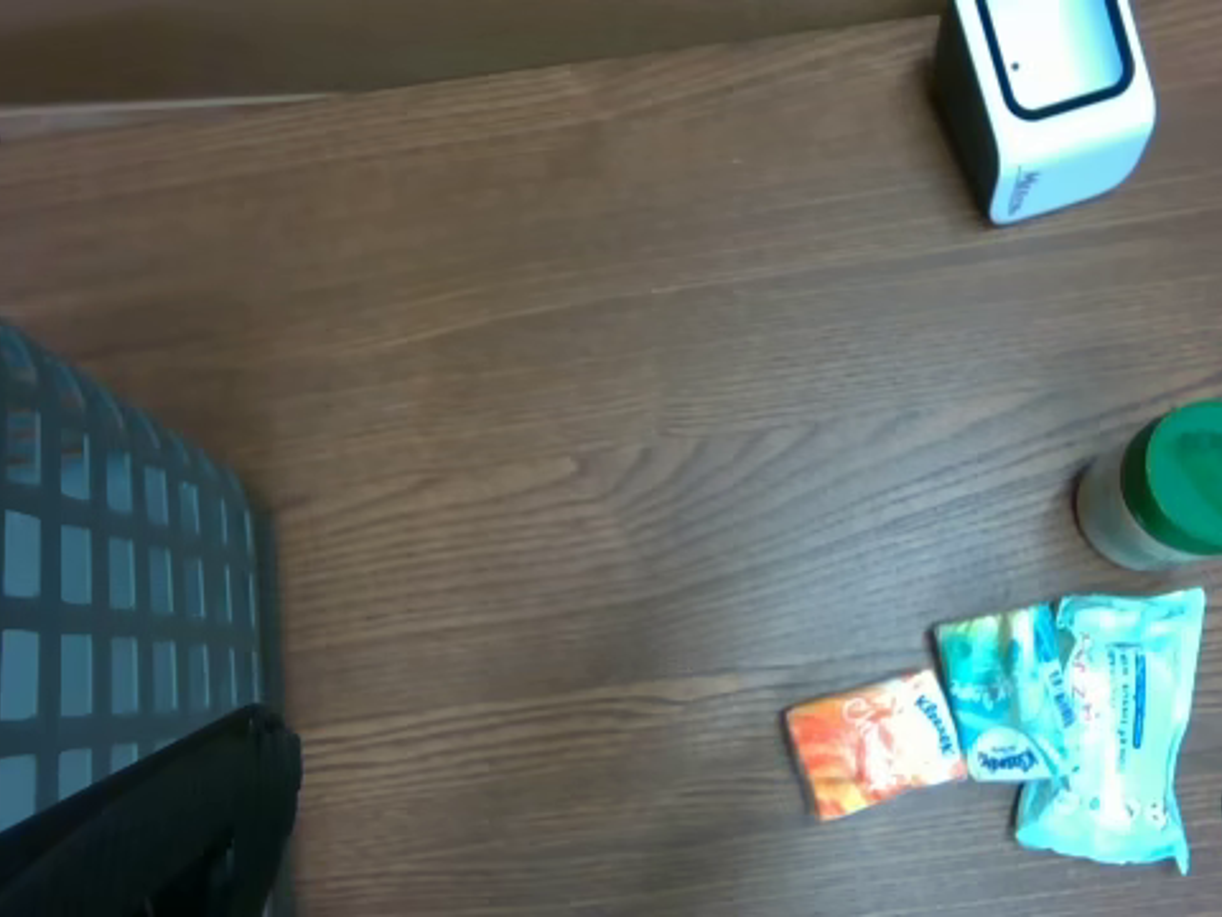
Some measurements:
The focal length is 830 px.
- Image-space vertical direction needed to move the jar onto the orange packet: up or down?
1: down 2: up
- 1
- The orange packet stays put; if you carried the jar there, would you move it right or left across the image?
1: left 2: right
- 1
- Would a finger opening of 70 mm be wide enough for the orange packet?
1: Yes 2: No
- 1
